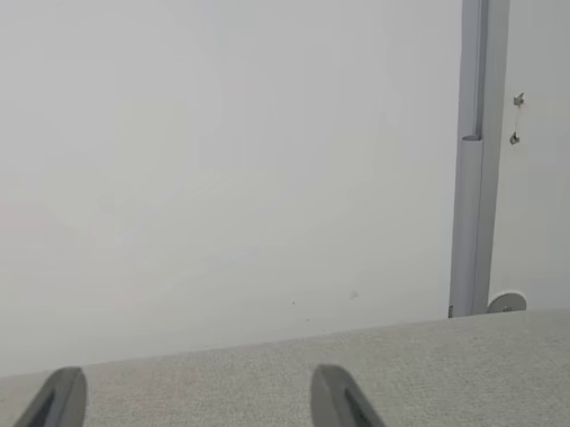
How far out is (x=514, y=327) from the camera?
449mm

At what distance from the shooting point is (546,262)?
69.4 cm

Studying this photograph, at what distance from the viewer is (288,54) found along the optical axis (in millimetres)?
531

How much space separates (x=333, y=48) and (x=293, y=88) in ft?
0.155

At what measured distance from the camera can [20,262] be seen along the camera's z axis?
545 mm

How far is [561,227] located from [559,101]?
0.462ft

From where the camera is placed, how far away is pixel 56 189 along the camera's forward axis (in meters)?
0.529

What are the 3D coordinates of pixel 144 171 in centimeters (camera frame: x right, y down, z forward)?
(-13.7, -4.2, 53.9)

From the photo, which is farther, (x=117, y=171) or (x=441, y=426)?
(x=117, y=171)

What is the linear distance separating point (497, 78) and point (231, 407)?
1.427 ft

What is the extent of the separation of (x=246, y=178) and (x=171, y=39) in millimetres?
145

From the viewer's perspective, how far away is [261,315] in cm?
61.1

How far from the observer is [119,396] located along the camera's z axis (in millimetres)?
374

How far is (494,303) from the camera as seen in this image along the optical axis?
699 mm

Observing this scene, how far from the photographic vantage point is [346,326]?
63.2 centimetres

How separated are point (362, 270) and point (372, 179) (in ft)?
0.324

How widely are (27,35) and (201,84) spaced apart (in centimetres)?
16.0

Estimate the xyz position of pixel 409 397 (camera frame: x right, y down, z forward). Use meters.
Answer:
(0.078, 0.117, 0.360)

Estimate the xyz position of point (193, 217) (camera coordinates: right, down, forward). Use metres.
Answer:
(-0.092, 0.004, 0.563)

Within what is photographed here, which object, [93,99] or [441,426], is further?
[93,99]
